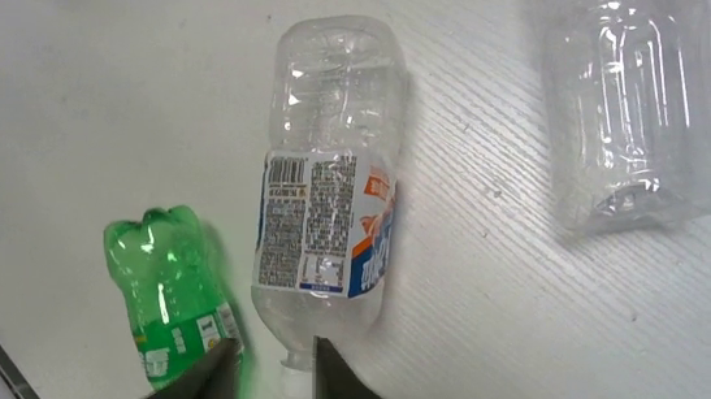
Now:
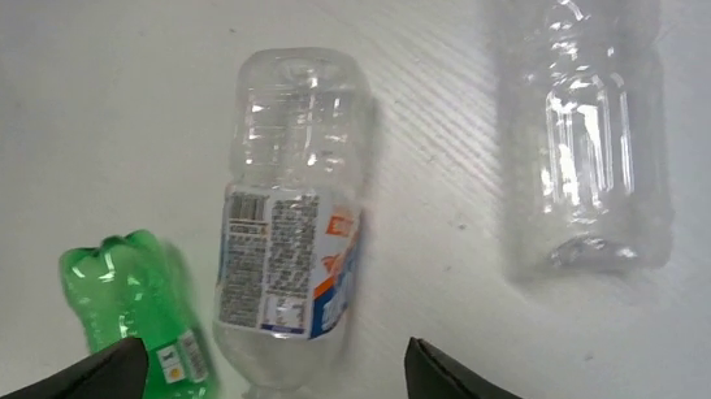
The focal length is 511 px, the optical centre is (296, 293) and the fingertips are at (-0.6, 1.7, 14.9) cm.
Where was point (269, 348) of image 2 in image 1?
[308, 309]
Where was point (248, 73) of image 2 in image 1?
[287, 43]
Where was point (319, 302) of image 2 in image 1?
[357, 261]
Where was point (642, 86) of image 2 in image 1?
[696, 25]
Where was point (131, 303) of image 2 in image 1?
[171, 274]
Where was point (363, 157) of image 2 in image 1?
[398, 127]
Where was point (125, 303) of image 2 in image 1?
[165, 273]
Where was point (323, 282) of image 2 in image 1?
[361, 242]
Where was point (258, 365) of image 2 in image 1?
[296, 328]
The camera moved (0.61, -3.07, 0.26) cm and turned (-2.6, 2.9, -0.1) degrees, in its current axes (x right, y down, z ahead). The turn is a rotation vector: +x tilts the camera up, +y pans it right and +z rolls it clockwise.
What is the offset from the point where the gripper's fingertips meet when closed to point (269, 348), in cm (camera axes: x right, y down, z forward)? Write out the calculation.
In image 1: (308, 309)
Lens distortion: small
With the camera's turn undone = (308, 309) rotated by (2.6, -2.9, 0.1) degrees = (282, 286)
Shift in y = 286 - 348 = -62 px
Pixels from centre = 286 - 293 = -7 px
Depth = (focal length * move down - pixels from centre * move ahead) / shift = (511 * (-3.07) - (-7) * 0.26) / (-62) = (-1568.77 - (-1.82)) / (-62) = -1566.95 / (-62) = 25.3 cm
Right of the camera = (x - centre x) * depth / focal length = (269 - 296) * 25.3 / 511 = -1.3 cm
Down from the camera = (y - centre y) * depth / focal length = (348 - 293) * 25.3 / 511 = 2.7 cm
From the fingertips = (right, down, depth) - fingertips = (-1.3, 2.7, 25.3) - (-0.6, 1.7, 14.9) = (-0.7, 1.0, 10.4) cm
Between the fingers? no
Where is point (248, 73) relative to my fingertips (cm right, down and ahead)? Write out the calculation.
In image 1: (287, 43)
Lens distortion: small
With the camera's turn undone = (287, 43) rotated by (2.6, -2.9, 0.1) degrees = (261, 13)
Shift in y = 13 - 73 = -60 px
Pixels from centre = 13 - 293 = -280 px
Depth = (focal length * move down - pixels from centre * move ahead) / shift = (511 * (-3.07) - (-280) * 0.26) / (-60) = (-1568.77 - (-72.8)) / (-60) = -1495.97 / (-60) = 24.9 cm
Right of the camera = (x - centre x) * depth / focal length = (248 - 296) * 24.9 / 511 = -2.3 cm
Down from the camera = (y - centre y) * depth / focal length = (73 - 293) * 24.9 / 511 = -10.7 cm
From the fingertips = (right, down, depth) - fingertips = (-2.3, -10.7, 24.9) - (-0.6, 1.7, 14.9) = (-1.7, -12.4, 10.0) cm
Between the fingers? no
